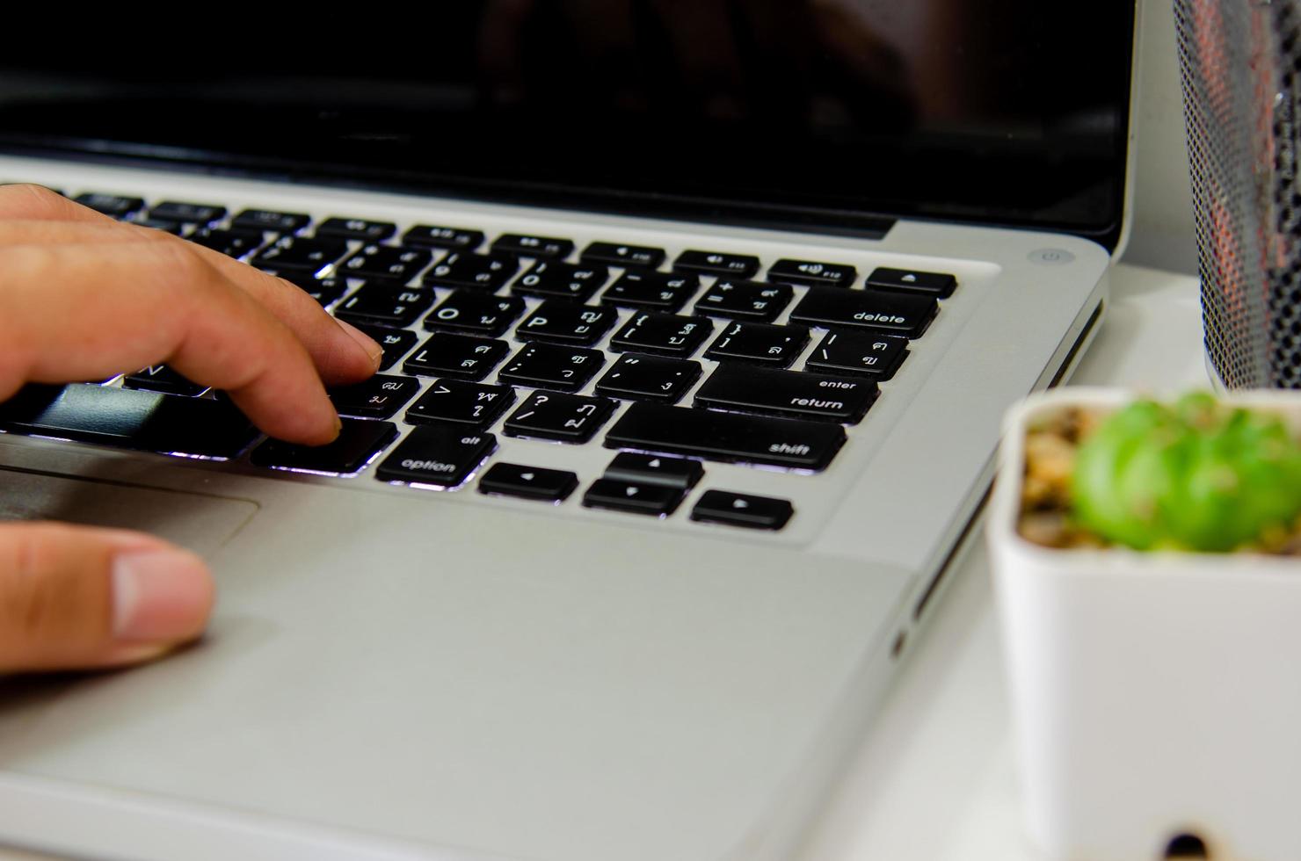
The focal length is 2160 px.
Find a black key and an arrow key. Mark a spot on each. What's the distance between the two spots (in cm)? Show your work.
Black key: at (728, 436), depth ≈ 35.8 cm
Arrow key: at (633, 497), depth ≈ 34.6 cm
Gap across the image ≈ 1.8 cm
Depth gap = 35.8 − 34.6 = 1.2 cm
Total distance = √(gap across the image² + depth gap²) = √(1.8² + 1.2²) = 2.2 cm
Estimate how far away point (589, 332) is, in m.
0.40
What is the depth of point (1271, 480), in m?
0.26
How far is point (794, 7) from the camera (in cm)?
42.8
